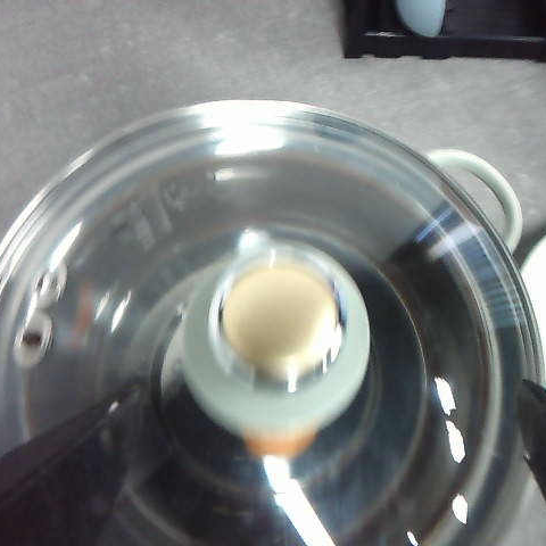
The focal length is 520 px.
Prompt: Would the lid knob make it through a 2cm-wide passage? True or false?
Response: False.

